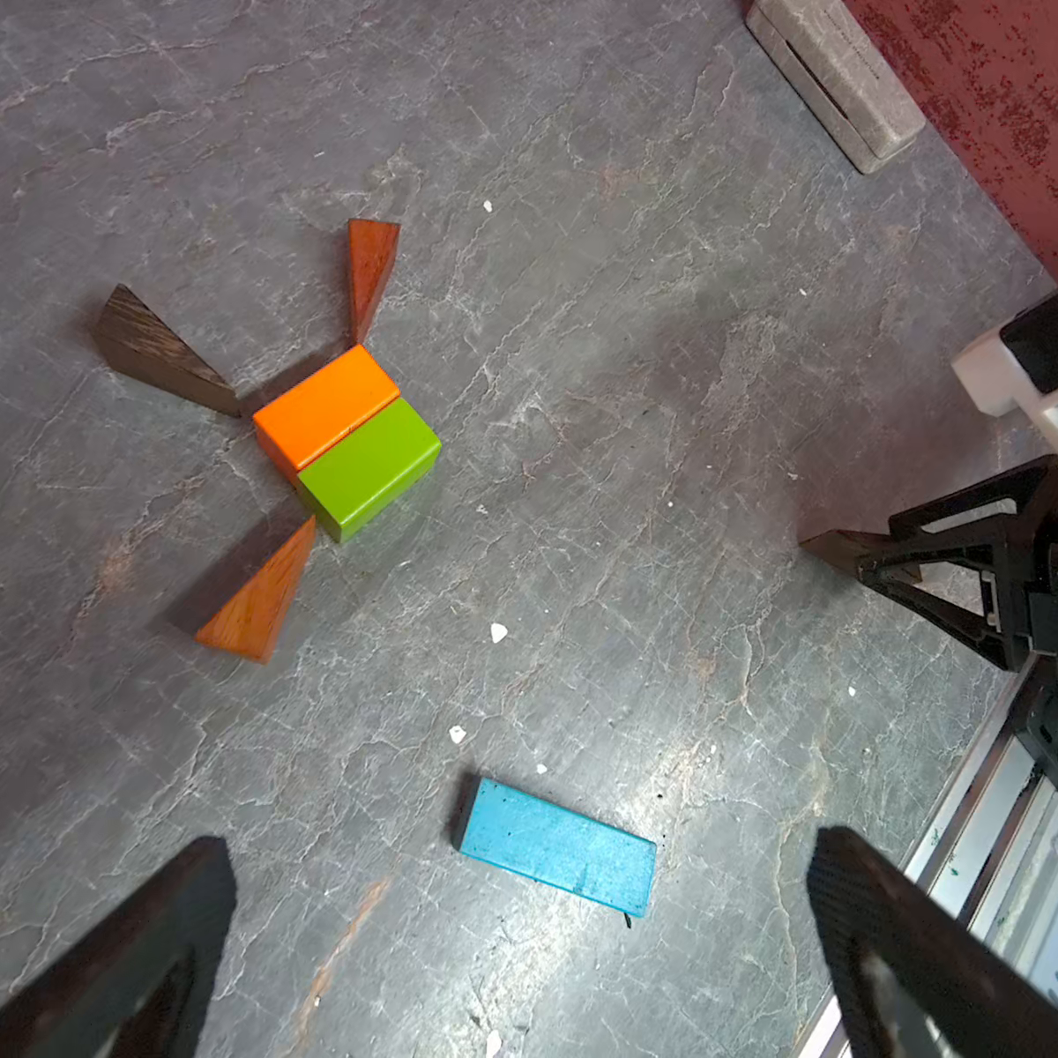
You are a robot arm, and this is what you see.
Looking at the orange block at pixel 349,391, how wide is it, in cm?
3.0

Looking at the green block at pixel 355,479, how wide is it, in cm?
3.3

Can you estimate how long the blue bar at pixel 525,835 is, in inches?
3.5

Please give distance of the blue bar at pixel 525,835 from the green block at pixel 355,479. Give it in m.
0.164

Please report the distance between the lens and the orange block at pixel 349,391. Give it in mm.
272

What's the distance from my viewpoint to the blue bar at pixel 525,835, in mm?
258

